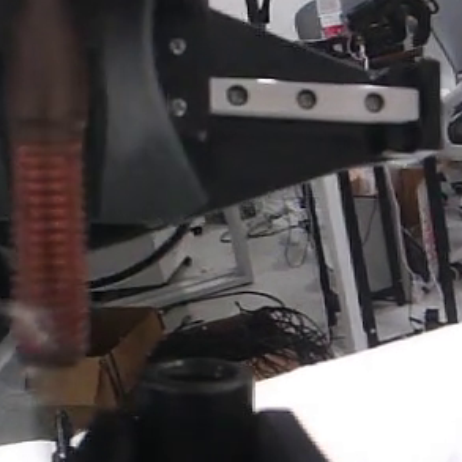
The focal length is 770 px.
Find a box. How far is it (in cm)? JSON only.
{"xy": [95, 385], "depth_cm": 193.5}
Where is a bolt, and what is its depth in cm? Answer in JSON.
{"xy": [235, 93], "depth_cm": 16.0}
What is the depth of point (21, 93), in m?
0.086
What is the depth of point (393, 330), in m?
2.261
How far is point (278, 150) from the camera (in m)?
0.166
